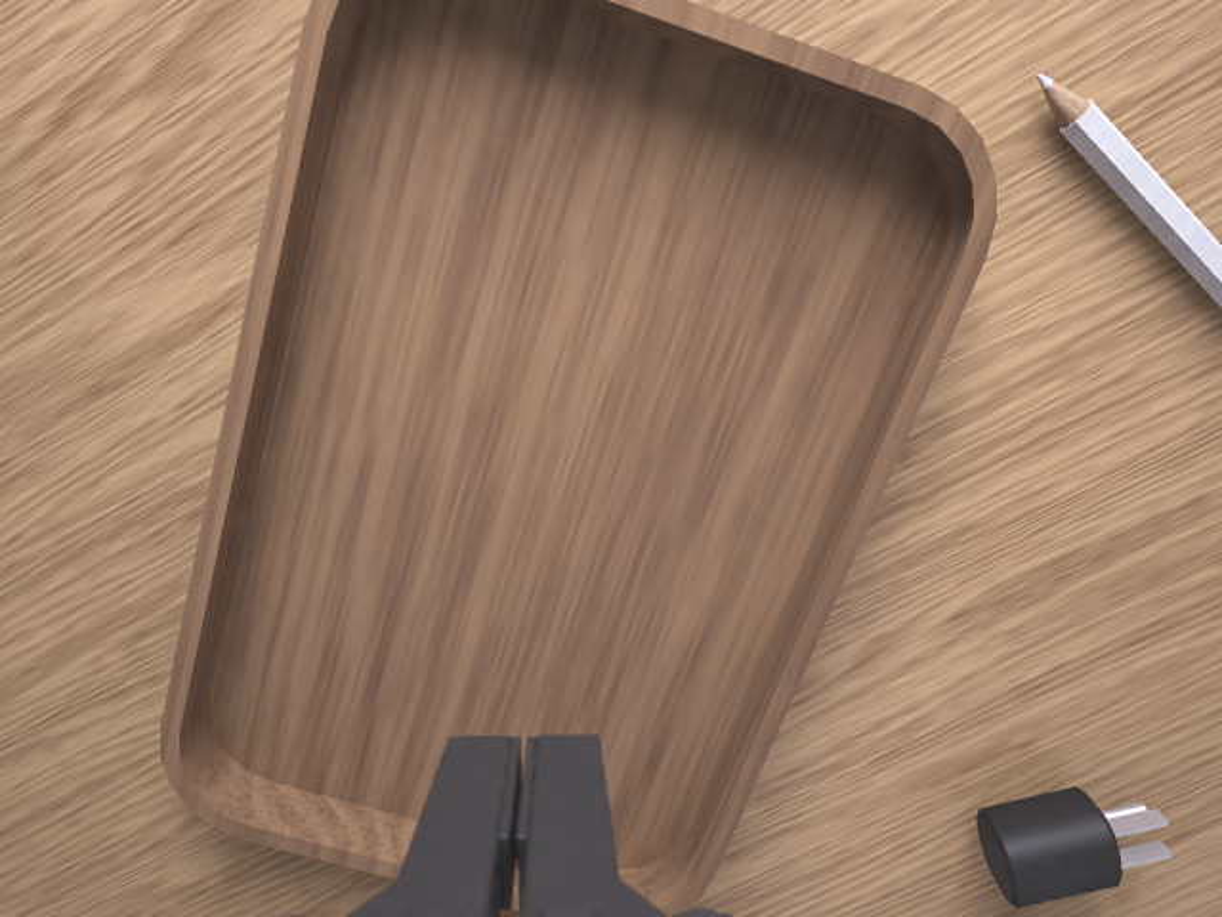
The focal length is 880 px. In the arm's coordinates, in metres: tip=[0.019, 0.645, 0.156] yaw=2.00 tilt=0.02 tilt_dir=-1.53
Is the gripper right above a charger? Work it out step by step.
Charger: pixel (1062, 845)
Spot straight below the gripper: (566, 481)
Gap right in the picture ≈ 0.154 m
Gap up in the picture ≈ -0.112 m
Picture right, in the arm's axes = (cos(yaw), sin(yaw)) = (cos(2.00), sin(2.00)) = (-0.416, 0.909)
Picture up, in the arm's axes = (-sin(yaw), cos(yaw)) = (-0.909, -0.416)
Move = gap right * picture right + gap up * picture up = 0.154 * (-0.416, 0.909) + (-0.112) * (-0.909, -0.416) = (0.038, 0.187) m
New position = tip + move = (0.019, 0.645) + (0.038, 0.187) = (0.057, 0.832) m
Distance to move = sqrt(0.038^2 + 0.187^2) = 0.191 m
Lined up (within 0.02 m)? 0.191 >= 0.02, so no
